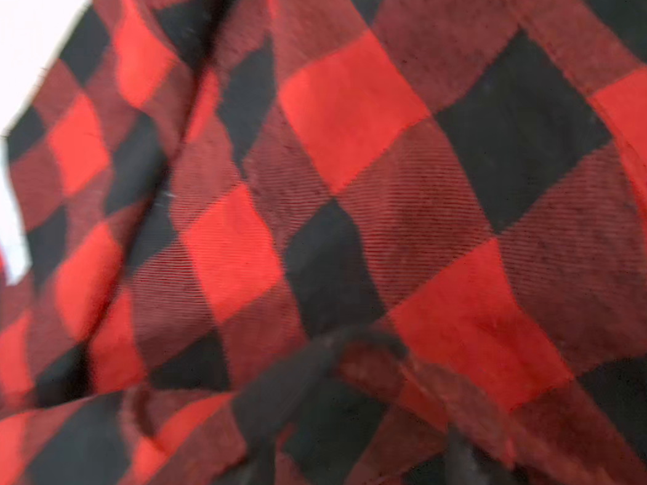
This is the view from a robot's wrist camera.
the point at column 173, row 317 or the point at column 81, row 188 farther away: the point at column 81, row 188
direct distance the point at column 173, row 317–the point at column 540, row 313: 0.138 metres
the point at column 442, row 330 vs the point at column 45, row 314 farther: the point at column 45, row 314
the point at column 516, row 174 observed depth: 0.096 metres
the point at column 436, row 471 depth: 0.109 metres
